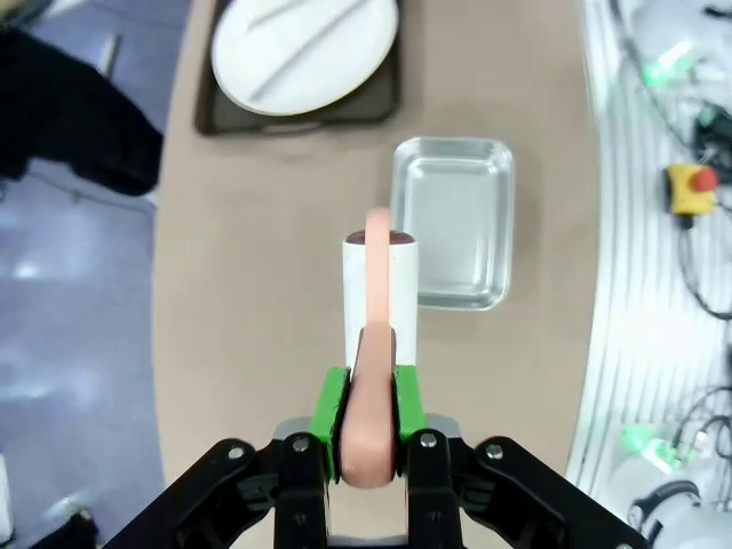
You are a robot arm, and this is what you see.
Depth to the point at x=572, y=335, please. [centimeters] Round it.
About 46 cm
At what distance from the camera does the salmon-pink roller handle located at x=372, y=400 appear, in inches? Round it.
About 5 in
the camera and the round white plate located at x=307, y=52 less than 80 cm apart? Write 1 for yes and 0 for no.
1
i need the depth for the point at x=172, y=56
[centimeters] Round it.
About 149 cm
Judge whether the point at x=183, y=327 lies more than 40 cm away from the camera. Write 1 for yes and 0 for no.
1
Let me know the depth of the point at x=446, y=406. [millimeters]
About 487 mm
